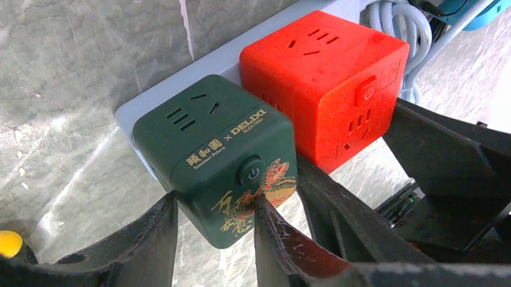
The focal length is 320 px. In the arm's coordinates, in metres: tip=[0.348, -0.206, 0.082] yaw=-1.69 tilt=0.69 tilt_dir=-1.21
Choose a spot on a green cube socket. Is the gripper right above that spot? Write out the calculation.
Green cube socket: at (214, 136)
Where the gripper would land: (217, 201)
Error right in the picture ≈ 0.000 m
Error up in the picture ≈ 0.035 m
Picture right, in the arm's axes = (cos(yaw), sin(yaw)) = (cos(-1.69), sin(-1.69)) = (-0.119, -0.993)
Picture up, in the arm's axes = (-sin(yaw), cos(yaw)) = (0.993, -0.119)
Move = error right · picture right + error up · picture up = 0.000 · (-0.119, -0.993) + 0.035 · (0.993, -0.119) = (0.035, -0.004) m
New position = tip + move = (0.348, -0.206) + (0.035, -0.004) = (0.383, -0.210) m
Distance to move = √(0.035² + (-0.004)²) = 0.035 m
Lined up (within 0.02 m)? 0.035 ≥ 0.02, so no
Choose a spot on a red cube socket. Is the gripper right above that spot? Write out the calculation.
Red cube socket: at (322, 69)
Where the gripper would land: (217, 201)
Error right in the picture ≈ 0.053 m
Error up in the picture ≈ 0.056 m
Picture right, in the arm's axes = (cos(yaw), sin(yaw)) = (cos(-1.69), sin(-1.69)) = (-0.119, -0.993)
Picture up, in the arm's axes = (-sin(yaw), cos(yaw)) = (0.993, -0.119)
Move = error right · picture right + error up · picture up = 0.053 · (-0.119, -0.993) + 0.056 · (0.993, -0.119) = (0.049, -0.059) m
New position = tip + move = (0.348, -0.206) + (0.049, -0.059) = (0.397, -0.265) m
Distance to move = √(0.049² + (-0.059)²) = 0.077 m
Lined up (within 0.02 m)? 0.077 ≥ 0.02, so no
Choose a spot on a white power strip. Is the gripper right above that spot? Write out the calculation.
White power strip: at (218, 63)
Where the gripper would land: (217, 201)
Error right in the picture ≈ 0.037 m
Error up in the picture ≈ 0.047 m
Picture right, in the arm's axes = (cos(yaw), sin(yaw)) = (cos(-1.69), sin(-1.69)) = (-0.119, -0.993)
Picture up, in the arm's axes = (-sin(yaw), cos(yaw)) = (0.993, -0.119)
Move = error right · picture right + error up · picture up = 0.037 · (-0.119, -0.993) + 0.047 · (0.993, -0.119) = (0.042, -0.042) m
New position = tip + move = (0.348, -0.206) + (0.042, -0.042) = (0.390, -0.248) m
Distance to move = √(0.042² + (-0.042)²) = 0.059 m
Lined up (within 0.02 m)? 0.059 ≥ 0.02, so no
